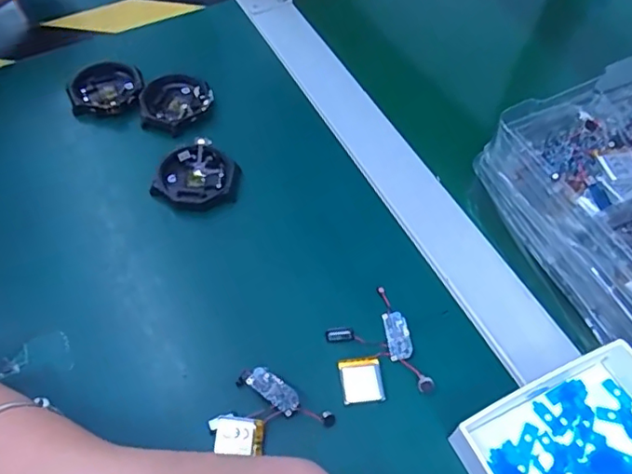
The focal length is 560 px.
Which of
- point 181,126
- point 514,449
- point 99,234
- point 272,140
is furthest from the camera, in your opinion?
point 272,140

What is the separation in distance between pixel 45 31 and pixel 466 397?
428 mm

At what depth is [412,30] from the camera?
40.34 inches

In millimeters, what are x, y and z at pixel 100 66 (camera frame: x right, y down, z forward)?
(-164, -130, 420)

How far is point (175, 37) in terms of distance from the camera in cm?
46.7

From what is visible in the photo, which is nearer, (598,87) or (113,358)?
(113,358)

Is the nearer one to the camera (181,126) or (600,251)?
(600,251)

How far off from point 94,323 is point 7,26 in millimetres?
304

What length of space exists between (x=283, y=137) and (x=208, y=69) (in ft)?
0.302

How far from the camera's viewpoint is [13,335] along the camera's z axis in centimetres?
30.1

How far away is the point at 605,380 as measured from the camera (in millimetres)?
298

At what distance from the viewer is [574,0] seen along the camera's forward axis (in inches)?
28.62

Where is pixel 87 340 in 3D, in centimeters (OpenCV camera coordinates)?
(-12.6, 5.7, 30.2)

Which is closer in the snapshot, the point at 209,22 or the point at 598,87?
the point at 598,87

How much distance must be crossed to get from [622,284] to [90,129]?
0.349 m

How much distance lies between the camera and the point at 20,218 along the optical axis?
0.349 metres

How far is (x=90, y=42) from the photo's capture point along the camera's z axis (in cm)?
45.1

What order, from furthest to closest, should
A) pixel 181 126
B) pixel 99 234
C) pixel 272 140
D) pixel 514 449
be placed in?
pixel 272 140 > pixel 181 126 > pixel 99 234 > pixel 514 449

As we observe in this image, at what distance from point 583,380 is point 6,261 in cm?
33.5

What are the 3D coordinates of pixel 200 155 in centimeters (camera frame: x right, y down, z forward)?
(-7.8, -5.5, 37.3)

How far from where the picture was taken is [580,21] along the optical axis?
29.13 inches

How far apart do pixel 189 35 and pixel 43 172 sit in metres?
0.179

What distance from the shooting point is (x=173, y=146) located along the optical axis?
1.244 feet
